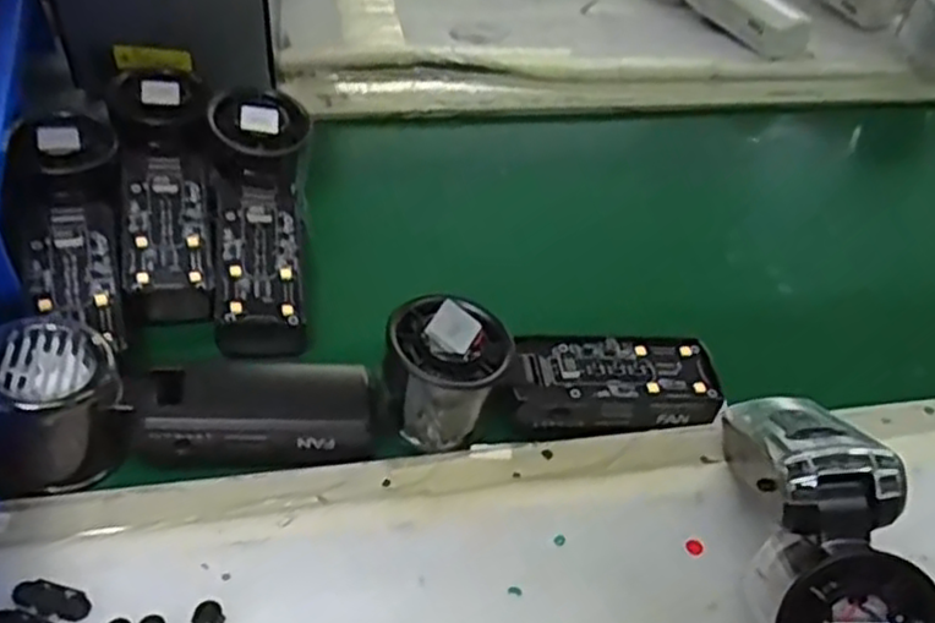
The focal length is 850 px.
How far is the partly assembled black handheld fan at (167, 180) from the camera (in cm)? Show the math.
Opposite edges: (155, 70), (165, 324)
Real span ≈ 13.9 cm
Span in pixels = sqrt((165 - 155)^2 + (324 - 70)^2) = 254 px
Depth = focal length * real span / span in pixels = 850 * 13.9 / 254 = 46.5 cm
